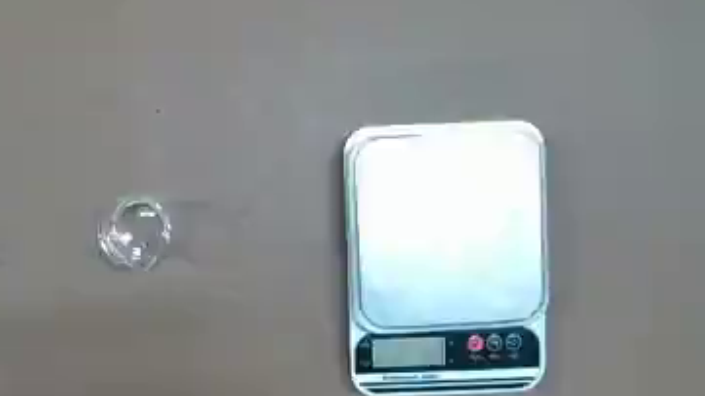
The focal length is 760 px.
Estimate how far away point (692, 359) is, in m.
0.583
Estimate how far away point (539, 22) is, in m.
0.561
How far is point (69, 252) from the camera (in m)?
0.586
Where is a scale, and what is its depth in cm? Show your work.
Location: (444, 198)
Opposite edges: (443, 124), (450, 392)
Apparent span = sqrt((450 - 443)^2 + (392 - 124)^2) = 268 px
Physical span: about 19.9 cm
Depth = focal length * physical span / apparent span = 760 * 19.9 / 268 = 56.4 cm
